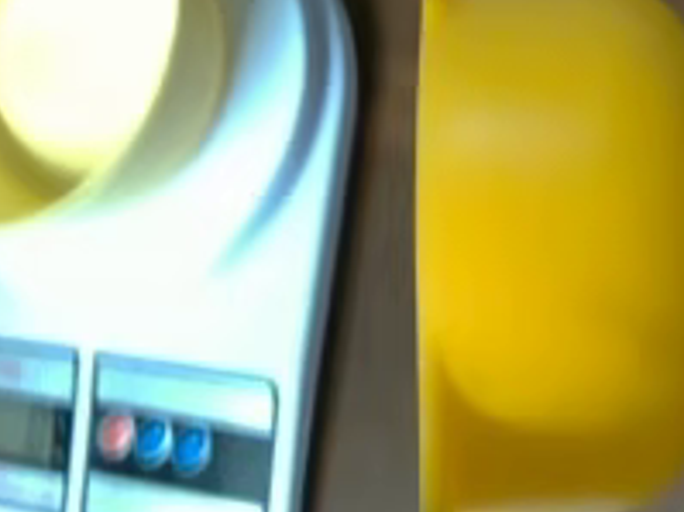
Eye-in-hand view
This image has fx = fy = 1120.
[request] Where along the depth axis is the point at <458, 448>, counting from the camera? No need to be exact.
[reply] Roughly 90 mm.
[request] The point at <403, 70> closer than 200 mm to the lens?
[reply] no
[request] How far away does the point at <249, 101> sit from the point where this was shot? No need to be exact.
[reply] About 336 mm.
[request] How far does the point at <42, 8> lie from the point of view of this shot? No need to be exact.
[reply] Roughly 370 mm.
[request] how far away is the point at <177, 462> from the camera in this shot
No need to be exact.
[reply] Looks like 351 mm.
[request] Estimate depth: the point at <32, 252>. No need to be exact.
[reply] It's about 369 mm away.
